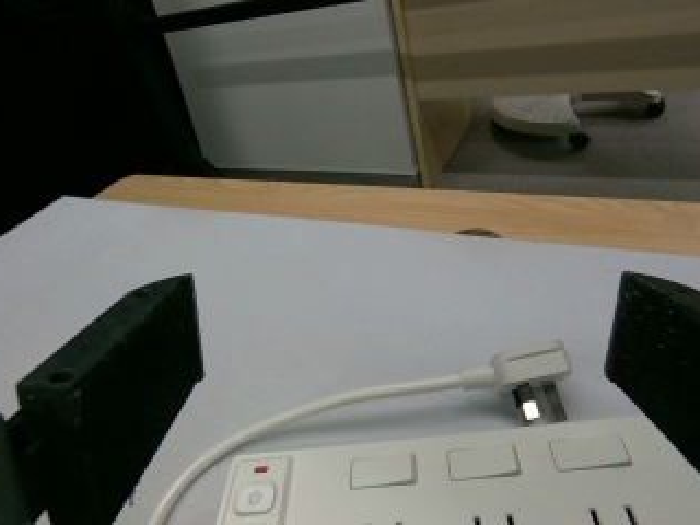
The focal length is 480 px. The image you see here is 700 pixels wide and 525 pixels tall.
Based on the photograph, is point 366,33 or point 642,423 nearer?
point 642,423

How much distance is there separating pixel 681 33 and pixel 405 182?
0.82m

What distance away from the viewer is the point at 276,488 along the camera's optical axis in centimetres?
21.5

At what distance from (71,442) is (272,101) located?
64.29 inches

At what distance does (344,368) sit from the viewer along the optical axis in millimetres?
296

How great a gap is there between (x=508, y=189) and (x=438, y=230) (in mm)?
1233

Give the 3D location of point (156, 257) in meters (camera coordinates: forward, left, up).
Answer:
(0.459, 0.185, 0.005)

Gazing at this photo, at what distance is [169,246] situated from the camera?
1.546 ft

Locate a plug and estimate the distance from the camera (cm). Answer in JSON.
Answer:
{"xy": [537, 383], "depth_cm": 23.3}

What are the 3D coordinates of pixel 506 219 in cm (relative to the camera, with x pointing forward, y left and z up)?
(41.3, -13.7, 3.8)

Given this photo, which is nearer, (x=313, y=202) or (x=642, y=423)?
(x=642, y=423)

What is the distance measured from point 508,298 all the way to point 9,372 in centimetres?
37.7

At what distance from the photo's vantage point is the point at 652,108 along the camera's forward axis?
5.633ft

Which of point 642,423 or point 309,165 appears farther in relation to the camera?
point 309,165

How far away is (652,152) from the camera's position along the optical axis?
1.54 meters

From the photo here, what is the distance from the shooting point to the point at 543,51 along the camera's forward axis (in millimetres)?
1233

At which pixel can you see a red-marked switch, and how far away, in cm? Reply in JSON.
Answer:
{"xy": [254, 495], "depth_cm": 21.5}

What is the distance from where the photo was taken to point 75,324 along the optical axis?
15.81 inches

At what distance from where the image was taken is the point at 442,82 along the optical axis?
1385 millimetres
